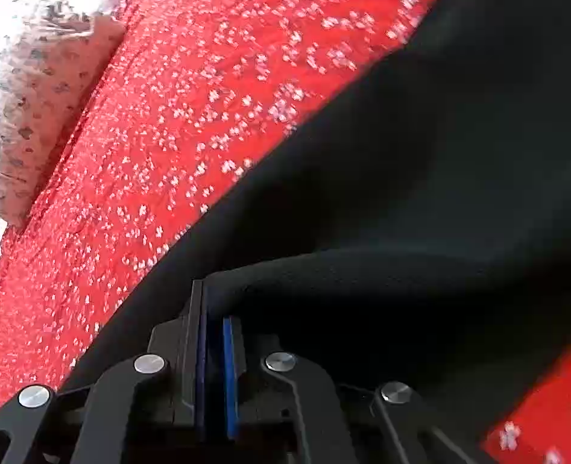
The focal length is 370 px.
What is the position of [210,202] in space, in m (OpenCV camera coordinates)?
(-0.054, -0.021, 0.263)

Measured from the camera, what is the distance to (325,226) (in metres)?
0.157

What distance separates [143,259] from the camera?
0.308 meters

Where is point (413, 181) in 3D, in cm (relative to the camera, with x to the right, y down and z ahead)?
(5.3, -1.9, 14.7)

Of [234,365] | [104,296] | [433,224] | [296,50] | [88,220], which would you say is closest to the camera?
[234,365]

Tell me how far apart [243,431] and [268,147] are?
0.196m

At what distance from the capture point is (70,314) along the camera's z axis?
0.406m

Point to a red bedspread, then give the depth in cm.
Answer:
(214, 58), 34.7 cm

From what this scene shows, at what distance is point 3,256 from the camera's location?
3.452 ft

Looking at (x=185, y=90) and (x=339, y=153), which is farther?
(x=185, y=90)

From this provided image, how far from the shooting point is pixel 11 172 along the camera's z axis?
0.818 meters

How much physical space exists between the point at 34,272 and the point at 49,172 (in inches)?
13.84

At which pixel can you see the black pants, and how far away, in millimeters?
[485, 141], 132 millimeters

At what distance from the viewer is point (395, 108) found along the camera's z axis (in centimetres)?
15.2

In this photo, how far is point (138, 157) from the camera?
15.96 inches

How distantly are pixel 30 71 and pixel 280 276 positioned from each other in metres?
0.967

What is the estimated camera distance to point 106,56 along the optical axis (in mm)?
795

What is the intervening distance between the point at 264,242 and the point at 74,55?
0.904m

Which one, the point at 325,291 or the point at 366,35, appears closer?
the point at 325,291

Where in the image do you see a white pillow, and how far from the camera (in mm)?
[33,93], 743 mm
